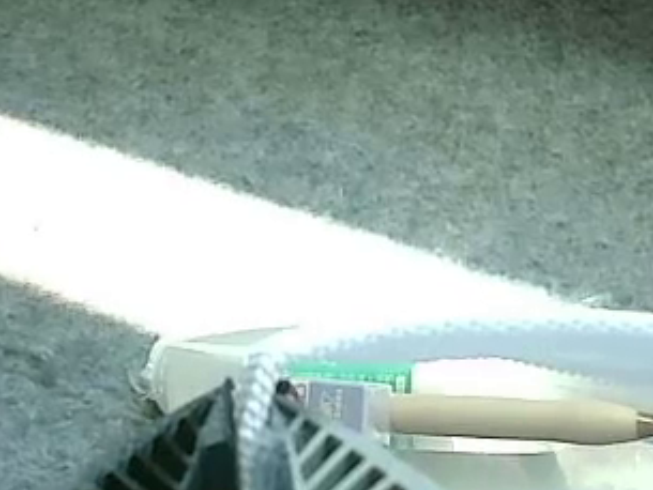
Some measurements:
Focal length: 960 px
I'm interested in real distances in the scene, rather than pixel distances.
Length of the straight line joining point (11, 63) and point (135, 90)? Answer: 0.049 metres.
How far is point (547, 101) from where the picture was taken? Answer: 0.388 metres.
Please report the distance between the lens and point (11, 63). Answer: 0.367 metres.
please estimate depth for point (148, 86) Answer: 0.369 metres.
